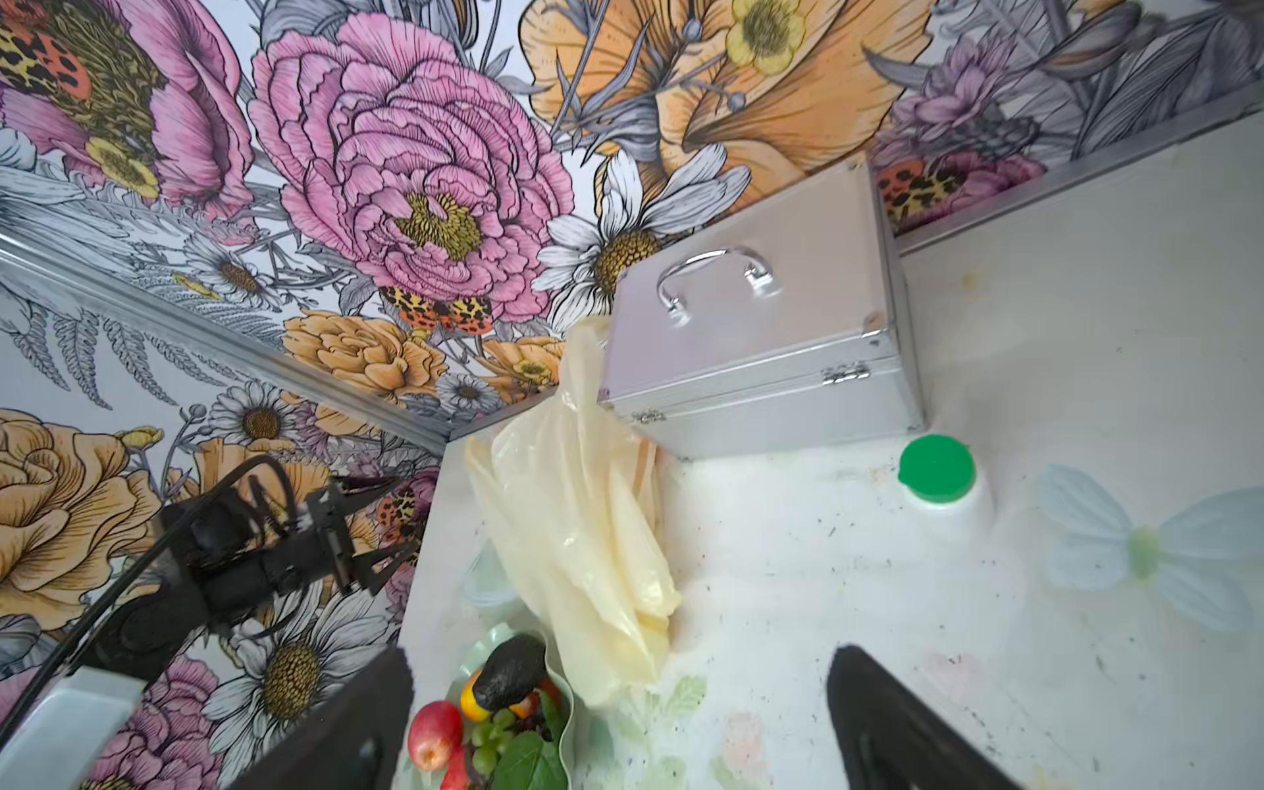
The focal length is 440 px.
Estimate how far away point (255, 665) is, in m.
0.680
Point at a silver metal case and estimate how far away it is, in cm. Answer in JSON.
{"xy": [761, 349], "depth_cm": 33.5}
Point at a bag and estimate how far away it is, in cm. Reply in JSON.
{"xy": [563, 473], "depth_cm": 49.5}
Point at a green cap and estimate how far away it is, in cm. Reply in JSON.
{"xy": [937, 465], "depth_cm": 28.4}
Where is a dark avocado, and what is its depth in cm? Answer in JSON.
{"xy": [515, 670], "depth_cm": 46.6}
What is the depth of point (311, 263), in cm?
58.9
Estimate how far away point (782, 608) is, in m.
0.408
